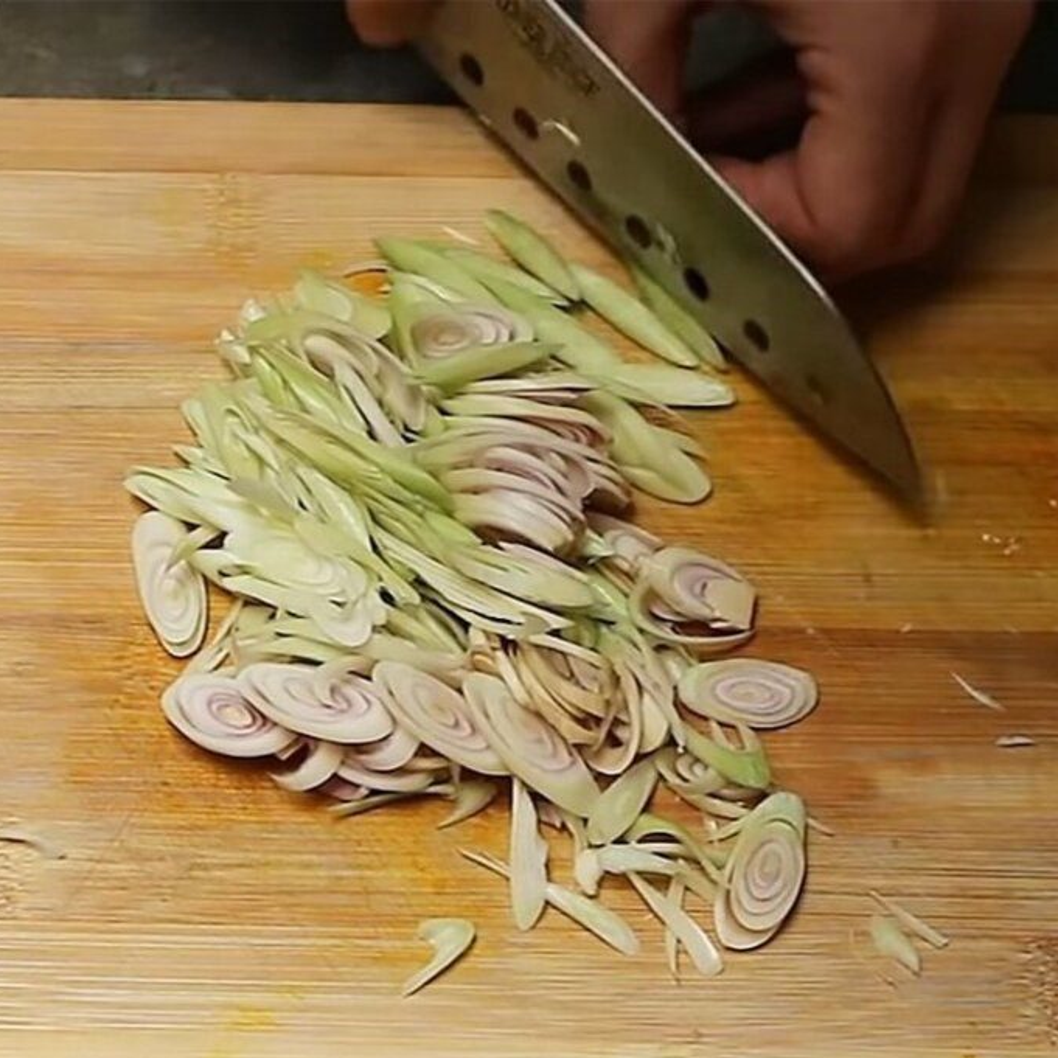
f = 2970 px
distance from camera to the lemongrass slice at (574, 908) (meters) ... 0.59
real distance the lemongrass pile at (482, 586) to the lemongrass slice at (574, 908) (meters) ... 0.07
viewer distance to the lemongrass pile (meters) ... 0.62
